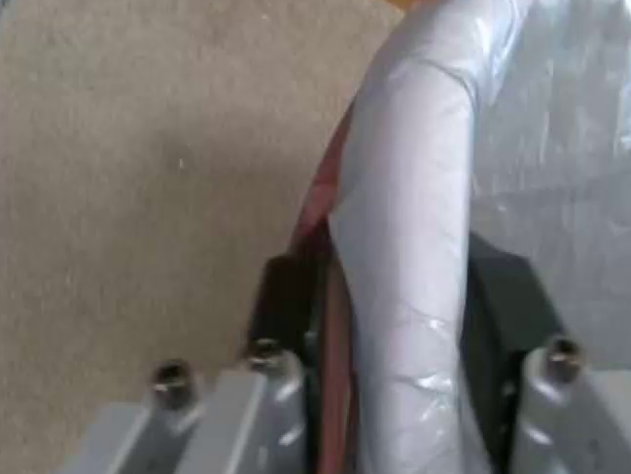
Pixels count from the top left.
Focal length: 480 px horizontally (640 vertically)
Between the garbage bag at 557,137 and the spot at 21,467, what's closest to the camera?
garbage bag at 557,137
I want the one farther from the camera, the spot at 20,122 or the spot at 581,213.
spot at 20,122
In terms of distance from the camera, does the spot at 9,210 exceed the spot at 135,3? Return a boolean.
false
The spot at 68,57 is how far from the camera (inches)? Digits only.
13.7
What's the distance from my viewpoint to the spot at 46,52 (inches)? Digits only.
13.6
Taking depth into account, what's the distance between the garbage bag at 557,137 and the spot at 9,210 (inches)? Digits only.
12.7
